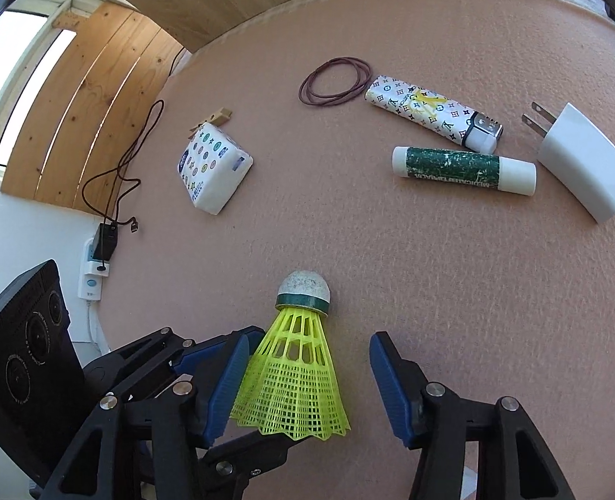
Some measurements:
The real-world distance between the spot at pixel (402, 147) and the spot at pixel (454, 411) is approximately 4.4 inches.
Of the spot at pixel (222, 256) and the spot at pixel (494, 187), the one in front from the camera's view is the spot at pixel (494, 187).
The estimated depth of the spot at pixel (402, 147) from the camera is 4.6 inches.
